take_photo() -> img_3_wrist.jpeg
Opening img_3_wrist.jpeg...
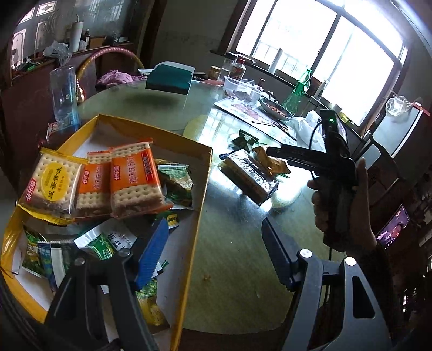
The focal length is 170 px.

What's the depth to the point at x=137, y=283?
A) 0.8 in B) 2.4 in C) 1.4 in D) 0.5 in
B

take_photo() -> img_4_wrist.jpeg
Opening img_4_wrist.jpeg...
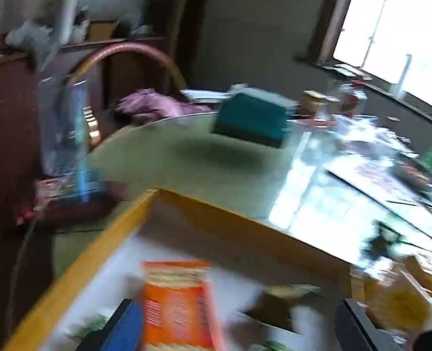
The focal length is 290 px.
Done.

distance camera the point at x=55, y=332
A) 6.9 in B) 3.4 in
A

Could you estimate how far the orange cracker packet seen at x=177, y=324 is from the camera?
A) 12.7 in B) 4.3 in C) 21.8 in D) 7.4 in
D

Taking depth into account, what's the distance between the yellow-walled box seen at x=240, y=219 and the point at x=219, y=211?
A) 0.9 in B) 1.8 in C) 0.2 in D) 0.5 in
A

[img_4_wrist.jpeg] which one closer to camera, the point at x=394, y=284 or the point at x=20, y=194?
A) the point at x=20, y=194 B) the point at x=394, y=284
B

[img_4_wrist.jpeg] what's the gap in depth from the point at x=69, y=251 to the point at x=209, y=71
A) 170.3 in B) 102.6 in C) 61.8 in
C

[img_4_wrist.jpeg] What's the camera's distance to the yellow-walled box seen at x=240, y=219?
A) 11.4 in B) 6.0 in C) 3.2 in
A

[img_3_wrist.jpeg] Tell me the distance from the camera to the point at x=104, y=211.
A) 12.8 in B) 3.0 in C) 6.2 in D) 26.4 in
C

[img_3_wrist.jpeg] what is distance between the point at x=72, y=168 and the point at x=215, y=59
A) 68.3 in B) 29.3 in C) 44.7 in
A

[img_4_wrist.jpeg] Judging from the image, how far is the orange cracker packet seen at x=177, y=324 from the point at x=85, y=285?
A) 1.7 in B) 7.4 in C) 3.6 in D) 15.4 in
C

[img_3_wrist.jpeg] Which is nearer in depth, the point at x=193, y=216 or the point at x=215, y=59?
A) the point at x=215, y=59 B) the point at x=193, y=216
B

